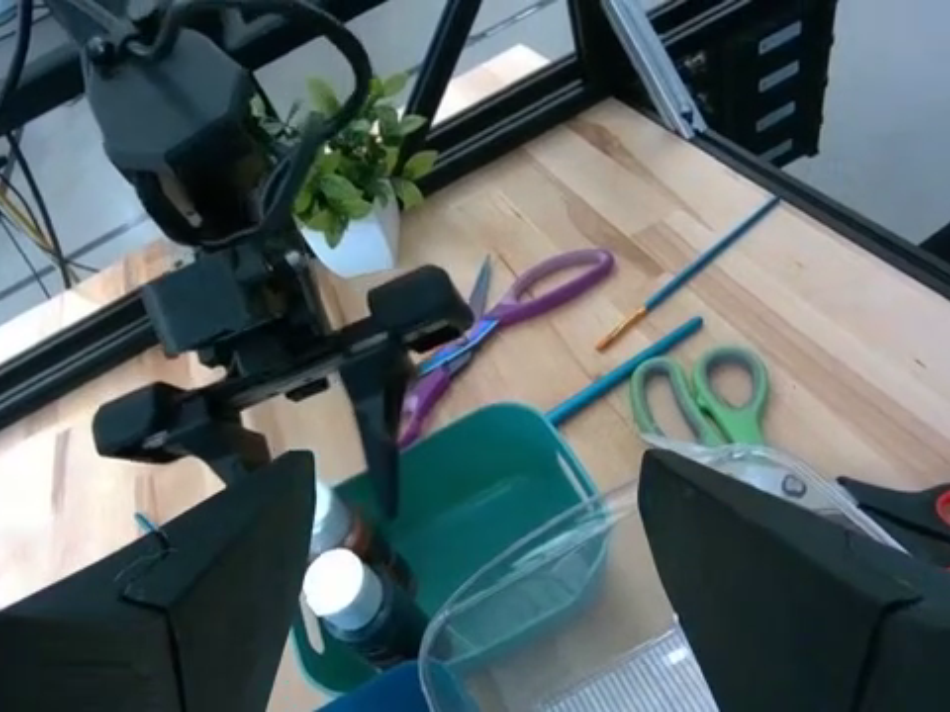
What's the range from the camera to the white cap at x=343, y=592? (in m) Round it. 0.25 m
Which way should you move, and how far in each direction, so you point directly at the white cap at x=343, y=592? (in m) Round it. 0.04 m to the left, 0.12 m down
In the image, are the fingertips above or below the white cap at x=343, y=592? above
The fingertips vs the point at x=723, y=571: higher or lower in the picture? higher
